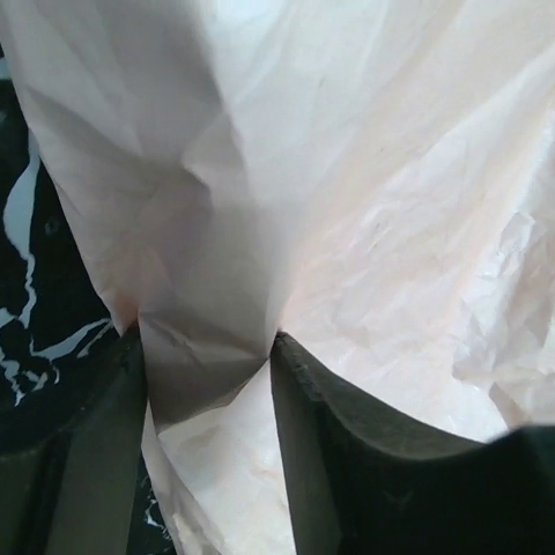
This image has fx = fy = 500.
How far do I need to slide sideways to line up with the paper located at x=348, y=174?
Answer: right by 0.037m
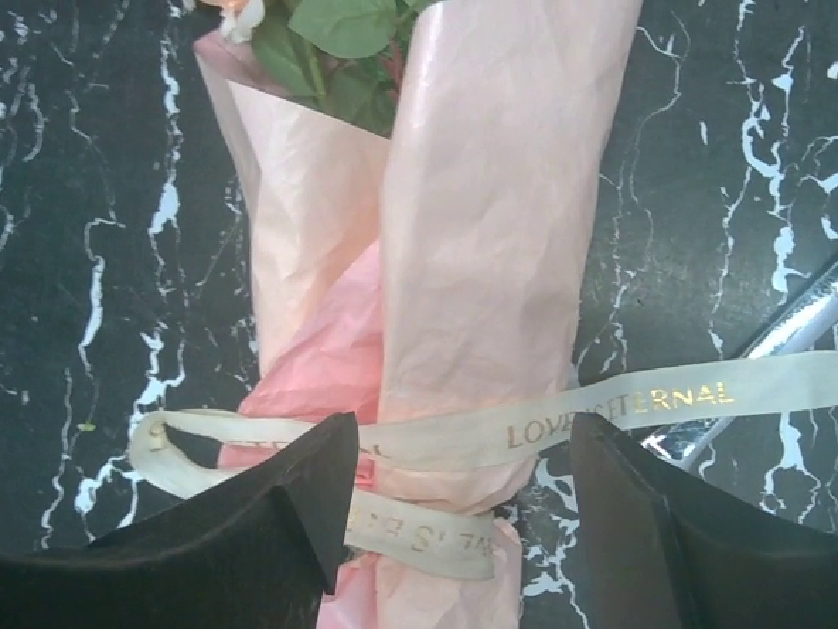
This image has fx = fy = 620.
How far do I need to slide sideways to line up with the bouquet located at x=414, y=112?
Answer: left by 0.015m
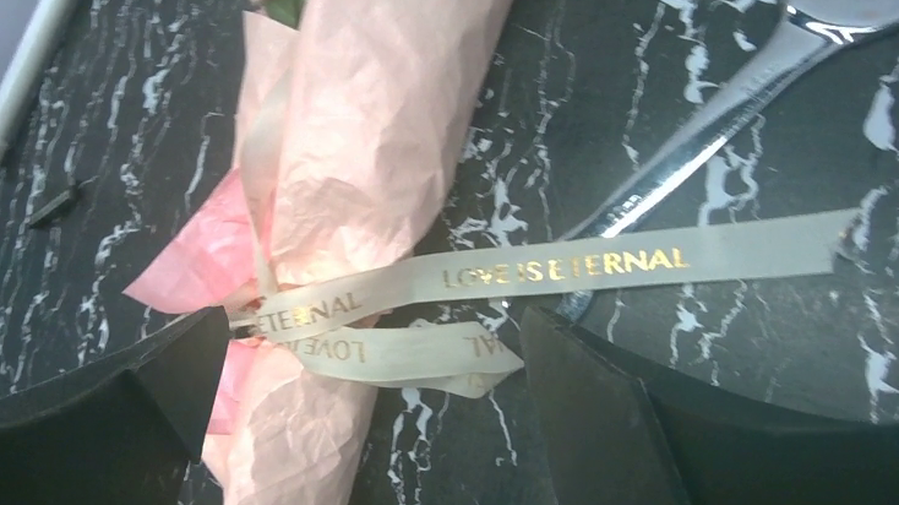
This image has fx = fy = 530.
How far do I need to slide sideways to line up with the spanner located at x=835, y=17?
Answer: right by 0.196m
